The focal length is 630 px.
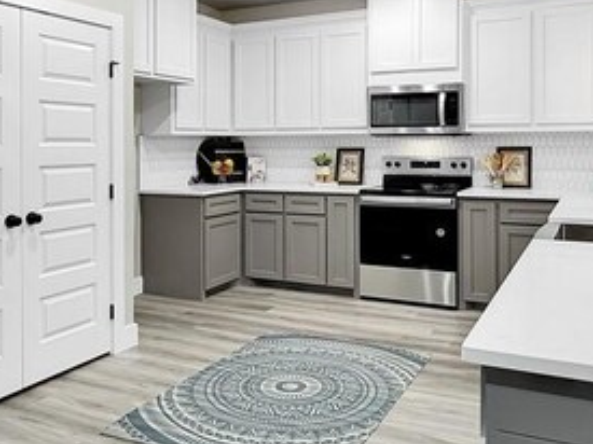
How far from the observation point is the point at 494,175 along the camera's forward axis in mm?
5315

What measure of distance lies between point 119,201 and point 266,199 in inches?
72.9

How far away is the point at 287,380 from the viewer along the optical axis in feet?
11.9

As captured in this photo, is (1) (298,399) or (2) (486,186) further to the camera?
(2) (486,186)

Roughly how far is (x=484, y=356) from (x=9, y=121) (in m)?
2.72

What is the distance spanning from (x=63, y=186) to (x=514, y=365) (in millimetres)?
2896

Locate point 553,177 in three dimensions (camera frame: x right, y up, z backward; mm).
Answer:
(2132, 399, -5216)

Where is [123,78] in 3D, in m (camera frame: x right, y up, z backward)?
(-1.10, 0.92, -3.87)

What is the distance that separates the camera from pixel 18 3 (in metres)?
3.10

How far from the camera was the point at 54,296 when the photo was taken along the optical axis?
11.8 feet

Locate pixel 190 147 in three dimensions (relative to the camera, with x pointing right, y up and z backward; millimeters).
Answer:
(-1019, 748, -5987)

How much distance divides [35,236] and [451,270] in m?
3.07

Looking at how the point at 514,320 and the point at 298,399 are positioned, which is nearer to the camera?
the point at 514,320

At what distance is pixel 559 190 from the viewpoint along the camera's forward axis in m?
5.12

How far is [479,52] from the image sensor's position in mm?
4999

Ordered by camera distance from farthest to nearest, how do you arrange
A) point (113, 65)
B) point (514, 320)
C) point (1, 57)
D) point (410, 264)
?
point (410, 264)
point (113, 65)
point (1, 57)
point (514, 320)

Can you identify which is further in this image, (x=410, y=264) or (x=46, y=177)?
(x=410, y=264)

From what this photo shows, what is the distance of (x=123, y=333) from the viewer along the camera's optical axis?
4104 millimetres

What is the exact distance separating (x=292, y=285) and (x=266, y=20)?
2545mm

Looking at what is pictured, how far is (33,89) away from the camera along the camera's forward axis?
10.7 feet

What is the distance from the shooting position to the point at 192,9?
4924mm

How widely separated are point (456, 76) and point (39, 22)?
10.6 feet

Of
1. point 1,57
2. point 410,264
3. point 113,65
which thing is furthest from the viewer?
point 410,264
